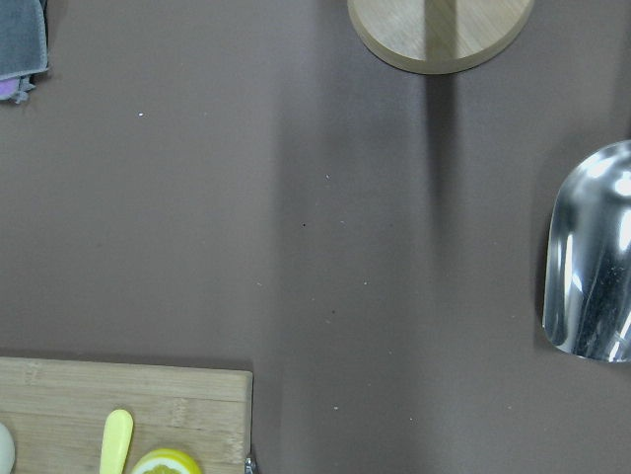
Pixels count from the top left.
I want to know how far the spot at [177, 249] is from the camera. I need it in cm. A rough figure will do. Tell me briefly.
39 centimeters.

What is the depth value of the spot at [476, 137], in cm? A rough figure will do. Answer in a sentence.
Its depth is about 36 centimeters.

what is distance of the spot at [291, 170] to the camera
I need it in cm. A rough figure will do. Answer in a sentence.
The camera is 38 centimeters from the spot at [291, 170].

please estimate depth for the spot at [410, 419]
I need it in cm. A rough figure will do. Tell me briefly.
Close to 34 centimeters.

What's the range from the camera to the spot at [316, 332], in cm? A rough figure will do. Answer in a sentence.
It's roughly 36 centimeters from the lens.

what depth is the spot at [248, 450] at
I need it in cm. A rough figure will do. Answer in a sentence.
It's roughly 35 centimeters from the lens.

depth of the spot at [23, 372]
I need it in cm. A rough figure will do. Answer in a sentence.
Its depth is about 38 centimeters.

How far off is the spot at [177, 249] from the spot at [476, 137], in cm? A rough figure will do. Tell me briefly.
Best guess: 26 centimeters.

